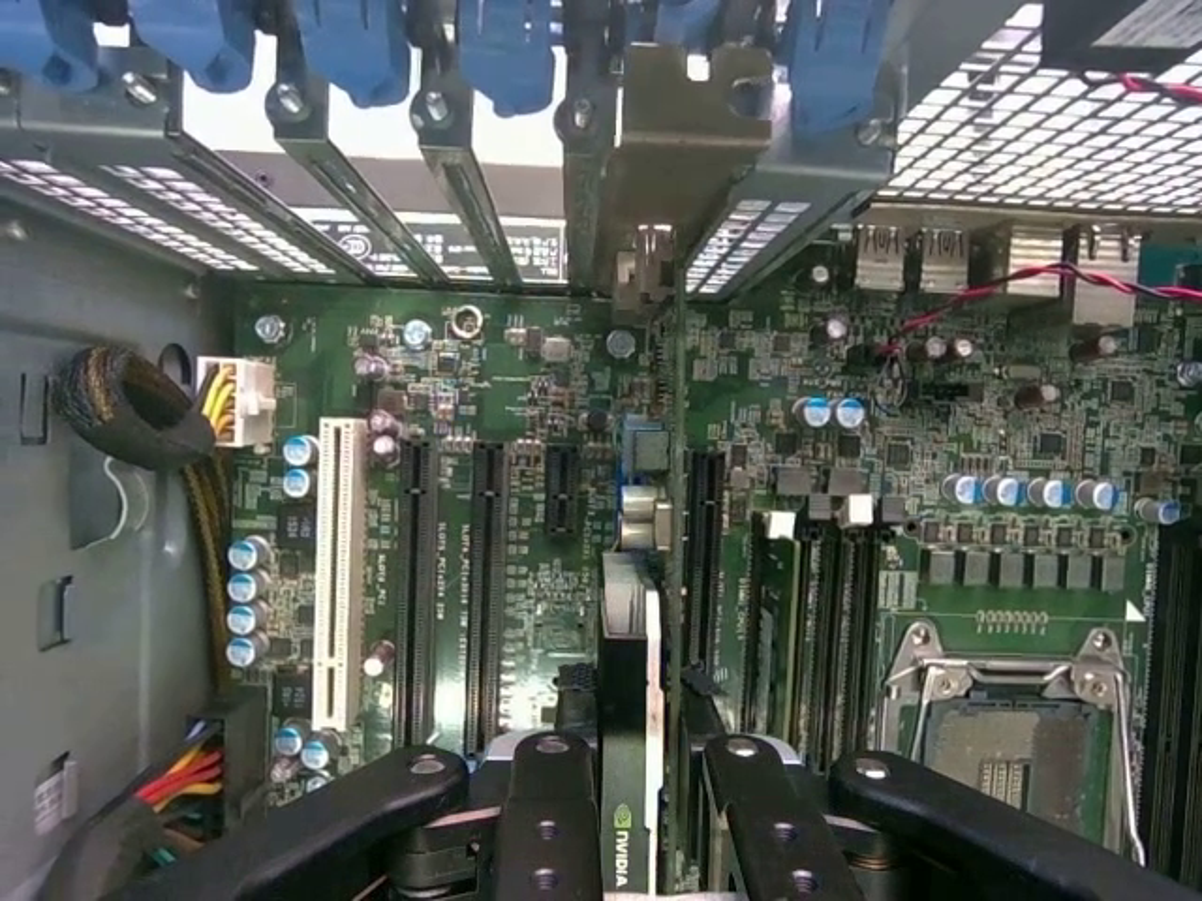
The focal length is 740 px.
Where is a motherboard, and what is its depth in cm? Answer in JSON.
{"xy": [406, 605], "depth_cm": 21.2}
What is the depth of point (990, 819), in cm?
8.6
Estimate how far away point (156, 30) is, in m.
0.089
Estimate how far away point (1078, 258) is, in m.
0.187
